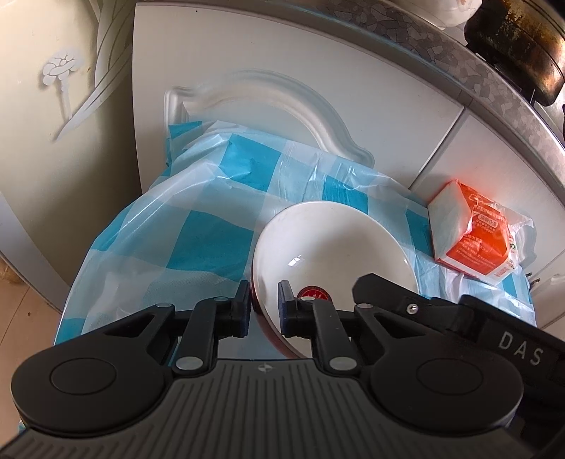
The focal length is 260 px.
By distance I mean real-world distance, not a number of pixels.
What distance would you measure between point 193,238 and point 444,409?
0.617ft

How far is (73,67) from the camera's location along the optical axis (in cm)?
24.3

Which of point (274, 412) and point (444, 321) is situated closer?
point (274, 412)

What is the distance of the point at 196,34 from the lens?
0.230m

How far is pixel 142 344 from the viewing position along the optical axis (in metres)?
0.064

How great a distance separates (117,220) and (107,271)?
0.042 metres

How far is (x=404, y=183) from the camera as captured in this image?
1.004ft

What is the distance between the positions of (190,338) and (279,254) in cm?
10.0

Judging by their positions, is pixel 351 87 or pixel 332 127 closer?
pixel 351 87

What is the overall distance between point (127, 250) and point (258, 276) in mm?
105

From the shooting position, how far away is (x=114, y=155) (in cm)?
44.8

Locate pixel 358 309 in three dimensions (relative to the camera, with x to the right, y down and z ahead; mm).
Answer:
(34, 32, 93)

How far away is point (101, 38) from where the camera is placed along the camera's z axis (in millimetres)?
253

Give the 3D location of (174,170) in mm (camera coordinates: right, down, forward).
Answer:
(-90, -52, 231)

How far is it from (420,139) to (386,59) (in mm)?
102

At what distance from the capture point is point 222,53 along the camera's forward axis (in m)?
0.246

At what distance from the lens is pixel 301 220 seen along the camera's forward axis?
17.1 cm

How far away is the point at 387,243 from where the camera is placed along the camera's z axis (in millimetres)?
176

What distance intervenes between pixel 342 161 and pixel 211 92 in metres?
0.178

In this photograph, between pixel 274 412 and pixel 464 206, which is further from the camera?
pixel 464 206

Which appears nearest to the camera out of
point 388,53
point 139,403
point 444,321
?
point 139,403

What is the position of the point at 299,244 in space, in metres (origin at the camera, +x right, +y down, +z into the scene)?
(0.020, 0.012, 0.176)

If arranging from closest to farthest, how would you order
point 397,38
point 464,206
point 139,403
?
point 139,403
point 397,38
point 464,206
